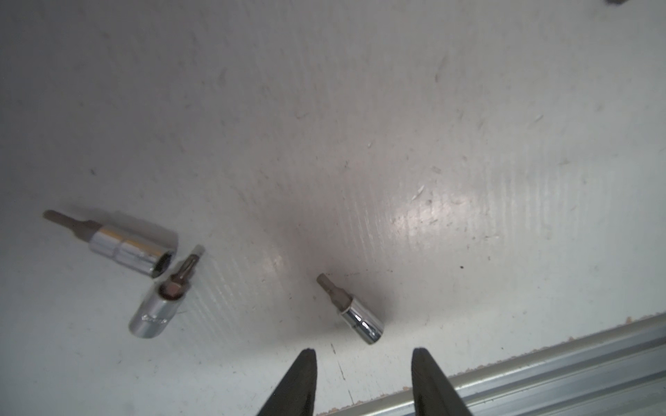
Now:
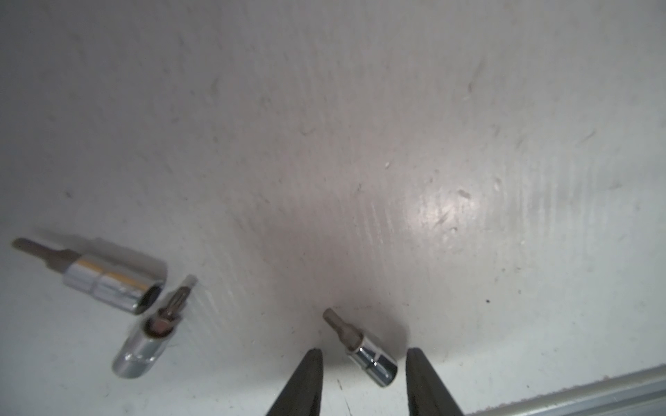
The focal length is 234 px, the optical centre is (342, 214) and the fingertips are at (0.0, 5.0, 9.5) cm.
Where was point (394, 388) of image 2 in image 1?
[382, 349]
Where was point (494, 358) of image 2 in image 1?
[471, 321]
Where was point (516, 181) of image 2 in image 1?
[480, 158]
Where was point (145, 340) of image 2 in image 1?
[160, 302]
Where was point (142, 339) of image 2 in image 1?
[157, 300]
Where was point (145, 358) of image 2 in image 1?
[159, 319]
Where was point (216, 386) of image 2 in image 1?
[221, 351]
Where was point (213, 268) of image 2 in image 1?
[219, 239]
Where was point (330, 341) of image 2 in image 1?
[324, 305]
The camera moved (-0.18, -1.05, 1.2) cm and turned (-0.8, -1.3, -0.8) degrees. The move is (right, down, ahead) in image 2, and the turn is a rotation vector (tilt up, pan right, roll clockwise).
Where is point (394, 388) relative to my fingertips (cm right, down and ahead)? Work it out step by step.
In image 1: (382, 349)
Lens distortion: small
With the camera's turn undone = (382, 349) rotated by (0.8, 1.3, 0.8) degrees = (385, 346)
Shift in y = 346 - 388 = -42 px
Pixels from centre = 346 - 214 = 132 px
Depth = (focal length * move down - pixels from centre * move ahead) / shift = (234 * (-1.05) - 132 * 1.2) / (-42) = (-245.7 - 158.4) / (-42) = -404.1 / (-42) = 9.6 cm
Right of the camera ≈ 2.2 cm
Down from the camera ≈ 6.7 cm
From the fingertips = (right, down, depth) - fingertips = (2.2, 6.7, 9.6) - (0.0, 5.0, 9.5) = (2.2, 1.7, 0.1) cm
Between the fingers? maybe
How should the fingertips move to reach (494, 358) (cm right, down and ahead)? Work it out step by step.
In image 1: (471, 321)
Lens distortion: small
With the camera's turn undone = (471, 321) rotated by (0.8, 1.3, 0.8) degrees = (476, 320)
Shift in y = 320 - 358 = -38 px
Pixels from centre = 320 - 214 = 106 px
Depth = (focal length * move down - pixels from centre * move ahead) / shift = (234 * (-1.05) - 106 * 1.2) / (-38) = (-245.7 - 127.2) / (-38) = -372.9 / (-38) = 9.8 cm
Right of the camera ≈ 6.4 cm
Down from the camera ≈ 5.7 cm
From the fingertips = (right, down, depth) - fingertips = (6.4, 5.7, 9.8) - (0.0, 5.0, 9.5) = (6.4, 0.7, 0.3) cm
Between the fingers? no
